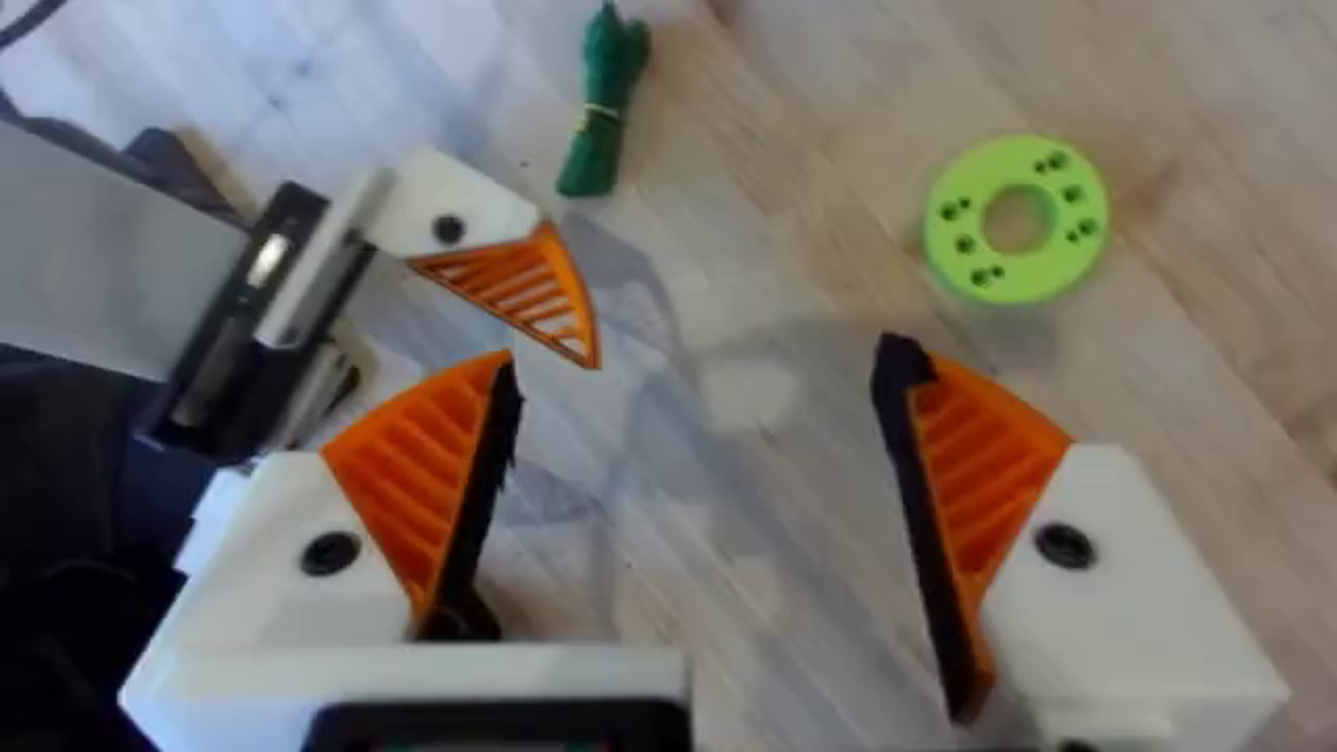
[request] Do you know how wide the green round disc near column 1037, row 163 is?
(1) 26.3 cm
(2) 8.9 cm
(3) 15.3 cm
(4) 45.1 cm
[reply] 2
